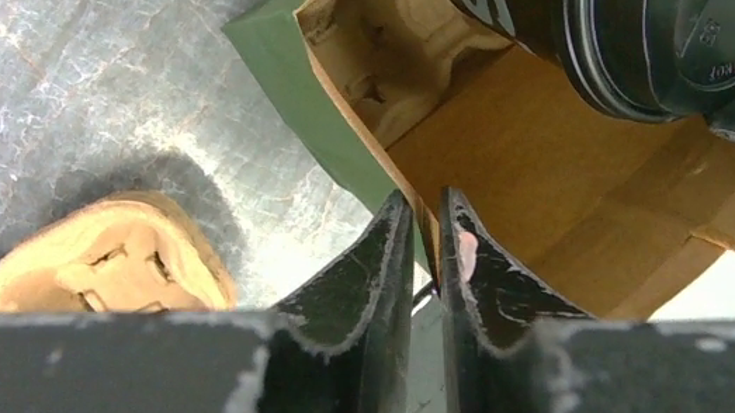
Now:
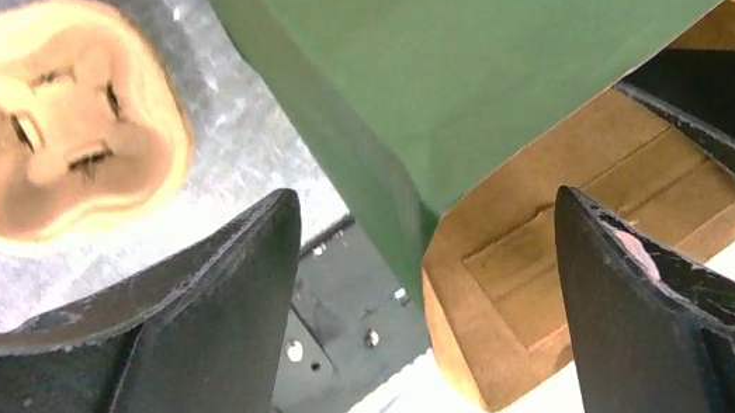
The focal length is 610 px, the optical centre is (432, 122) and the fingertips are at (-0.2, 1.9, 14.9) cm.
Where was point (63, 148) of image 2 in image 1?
[128, 311]
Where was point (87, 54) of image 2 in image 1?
[133, 233]
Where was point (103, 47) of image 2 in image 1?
[144, 228]
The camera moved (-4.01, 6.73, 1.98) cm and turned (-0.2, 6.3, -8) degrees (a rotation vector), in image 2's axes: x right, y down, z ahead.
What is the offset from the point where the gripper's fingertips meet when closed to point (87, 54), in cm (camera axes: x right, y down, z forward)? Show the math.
In image 1: (133, 233)
Lens distortion: small
Corrected for the turn = (133, 233) rotated by (0.2, -6.3, 8) degrees = (31, 188)
Shift in y = 188 - 54 = 134 px
Pixels from centre = 188 - 122 = 66 px
Depth = (focal length * move down - pixels from centre * move ahead) / shift = (610 * 6.73 - 66 * 1.98) / 134 = (4105.3 - 130.68) / 134 = 3974.62 / 134 = 29.7 cm
Right of the camera ~ -17.0 cm
Down from the camera ~ -3.4 cm
Offset = (right, down, depth) - fingertips = (-17.0, -3.4, 29.7) - (-0.2, 1.9, 14.9) = (-16.8, -5.3, 14.8) cm
Is that point where the fingertips would close? no
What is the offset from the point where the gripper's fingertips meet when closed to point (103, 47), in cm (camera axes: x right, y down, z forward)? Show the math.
In image 1: (144, 228)
Lens distortion: small
Corrected for the turn = (144, 228) rotated by (0.2, -6.3, 8) degrees = (45, 184)
Shift in y = 184 - 47 = 137 px
Pixels from centre = 184 - 122 = 62 px
Depth = (focal length * move down - pixels from centre * move ahead) / shift = (610 * 6.73 - 62 * 1.98) / 137 = (4105.3 - 122.76) / 137 = 3982.54 / 137 = 29.1 cm
Right of the camera ~ -15.9 cm
Down from the camera ~ -3.6 cm
Offset = (right, down, depth) - fingertips = (-15.9, -3.6, 29.1) - (-0.2, 1.9, 14.9) = (-15.7, -5.5, 14.2) cm
Is that point where the fingertips would close? no
